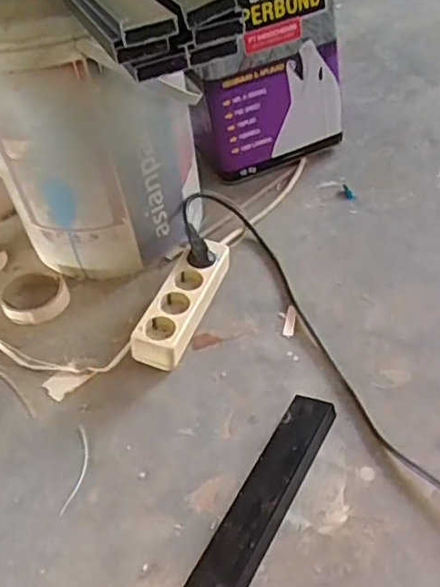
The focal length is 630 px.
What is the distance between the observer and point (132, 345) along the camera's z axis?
0.75m

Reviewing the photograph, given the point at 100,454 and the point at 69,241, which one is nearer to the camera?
the point at 100,454

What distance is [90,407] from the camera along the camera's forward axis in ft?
2.42

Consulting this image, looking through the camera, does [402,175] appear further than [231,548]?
Yes

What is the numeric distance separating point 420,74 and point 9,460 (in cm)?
100.3

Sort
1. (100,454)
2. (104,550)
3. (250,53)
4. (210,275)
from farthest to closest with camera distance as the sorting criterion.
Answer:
(250,53)
(210,275)
(100,454)
(104,550)

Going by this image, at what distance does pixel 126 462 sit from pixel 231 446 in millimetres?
113

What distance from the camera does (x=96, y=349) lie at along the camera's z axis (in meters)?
0.80

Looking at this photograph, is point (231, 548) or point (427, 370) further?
point (427, 370)

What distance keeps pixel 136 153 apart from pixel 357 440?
1.439 feet

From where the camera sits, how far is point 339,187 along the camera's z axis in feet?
3.29

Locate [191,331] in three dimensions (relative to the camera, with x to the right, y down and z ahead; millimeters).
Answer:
(-34, 46, 779)

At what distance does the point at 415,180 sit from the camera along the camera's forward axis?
38.70 inches

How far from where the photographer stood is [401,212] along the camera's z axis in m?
0.93

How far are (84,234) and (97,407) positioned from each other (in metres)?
0.25

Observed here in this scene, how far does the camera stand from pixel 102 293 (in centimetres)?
88.5

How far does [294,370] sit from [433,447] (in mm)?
175

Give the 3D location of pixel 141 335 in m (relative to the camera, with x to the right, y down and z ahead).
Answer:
(-0.092, 0.049, 0.750)

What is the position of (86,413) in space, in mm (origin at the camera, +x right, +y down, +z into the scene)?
(-152, 136, 733)

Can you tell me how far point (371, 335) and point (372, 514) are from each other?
8.91 inches

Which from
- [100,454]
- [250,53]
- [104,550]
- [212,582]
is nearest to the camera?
[212,582]

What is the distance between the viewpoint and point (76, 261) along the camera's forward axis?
2.930 feet

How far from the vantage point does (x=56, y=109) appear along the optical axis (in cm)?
72.8
